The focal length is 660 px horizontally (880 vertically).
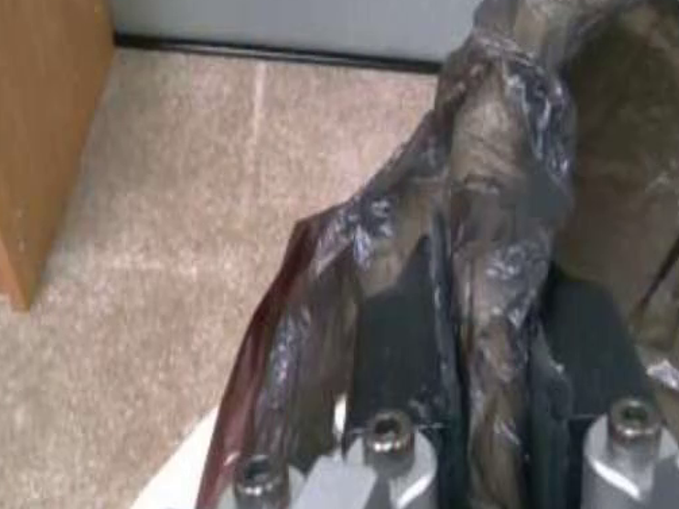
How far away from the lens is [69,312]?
66.3cm

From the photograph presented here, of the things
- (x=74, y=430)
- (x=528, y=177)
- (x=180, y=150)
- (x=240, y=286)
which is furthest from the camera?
(x=180, y=150)

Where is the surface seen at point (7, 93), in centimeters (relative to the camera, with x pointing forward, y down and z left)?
(61.6, -10.5, 28.6)

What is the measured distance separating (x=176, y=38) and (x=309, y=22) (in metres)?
0.172

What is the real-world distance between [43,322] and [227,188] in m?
0.208

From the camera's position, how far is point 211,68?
34.00 inches

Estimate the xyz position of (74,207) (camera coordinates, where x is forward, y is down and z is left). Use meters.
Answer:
(0.734, -0.037, 0.274)

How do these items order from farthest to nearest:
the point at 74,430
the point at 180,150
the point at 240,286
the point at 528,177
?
1. the point at 180,150
2. the point at 240,286
3. the point at 74,430
4. the point at 528,177

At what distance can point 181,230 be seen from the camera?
28.37 inches

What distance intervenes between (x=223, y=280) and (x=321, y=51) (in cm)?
30.6

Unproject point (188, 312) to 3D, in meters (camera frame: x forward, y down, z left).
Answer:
(0.663, 0.042, 0.143)

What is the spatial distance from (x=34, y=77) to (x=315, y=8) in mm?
331

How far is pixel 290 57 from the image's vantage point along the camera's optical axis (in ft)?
2.891

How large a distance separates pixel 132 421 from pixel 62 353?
0.092 metres

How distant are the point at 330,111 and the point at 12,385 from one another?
413 mm

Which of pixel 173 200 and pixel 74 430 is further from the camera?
pixel 173 200

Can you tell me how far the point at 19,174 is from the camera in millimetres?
643

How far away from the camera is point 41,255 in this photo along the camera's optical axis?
0.686 m

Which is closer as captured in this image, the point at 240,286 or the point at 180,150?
the point at 240,286

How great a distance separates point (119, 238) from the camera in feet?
2.344

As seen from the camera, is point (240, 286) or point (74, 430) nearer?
point (74, 430)

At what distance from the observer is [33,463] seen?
578mm

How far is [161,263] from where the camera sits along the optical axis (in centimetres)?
69.5
